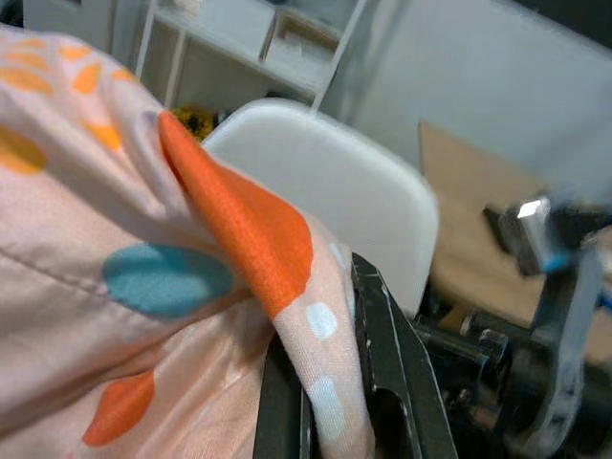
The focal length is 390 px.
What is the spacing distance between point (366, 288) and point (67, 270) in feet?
0.205

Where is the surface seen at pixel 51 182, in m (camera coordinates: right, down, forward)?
(-0.055, -0.010, 0.082)

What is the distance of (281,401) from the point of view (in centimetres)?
6.4

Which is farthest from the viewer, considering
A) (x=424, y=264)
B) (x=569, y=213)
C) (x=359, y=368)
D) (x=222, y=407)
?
(x=424, y=264)

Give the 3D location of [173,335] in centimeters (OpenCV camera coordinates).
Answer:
(-3.4, 2.7, 9.6)

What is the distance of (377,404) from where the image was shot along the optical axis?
65 millimetres

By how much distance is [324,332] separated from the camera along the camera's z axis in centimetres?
6.7

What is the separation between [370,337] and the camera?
71mm

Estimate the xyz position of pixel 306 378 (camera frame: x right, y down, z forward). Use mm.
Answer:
(0, 25, 64)

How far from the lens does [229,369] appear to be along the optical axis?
0.097 m

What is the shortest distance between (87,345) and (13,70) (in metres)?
0.073

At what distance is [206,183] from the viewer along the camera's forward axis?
77 millimetres

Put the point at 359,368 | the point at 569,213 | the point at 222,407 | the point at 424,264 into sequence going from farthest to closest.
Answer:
1. the point at 424,264
2. the point at 569,213
3. the point at 222,407
4. the point at 359,368

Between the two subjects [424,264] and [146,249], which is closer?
[146,249]

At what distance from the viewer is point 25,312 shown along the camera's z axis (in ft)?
0.262

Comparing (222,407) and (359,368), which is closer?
(359,368)

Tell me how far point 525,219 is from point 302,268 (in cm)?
14.3

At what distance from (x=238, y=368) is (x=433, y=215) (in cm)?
41.7

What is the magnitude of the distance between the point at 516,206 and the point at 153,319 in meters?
0.167

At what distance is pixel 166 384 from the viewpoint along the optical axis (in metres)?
0.095

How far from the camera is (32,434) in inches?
3.47

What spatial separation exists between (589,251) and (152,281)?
17.1 cm
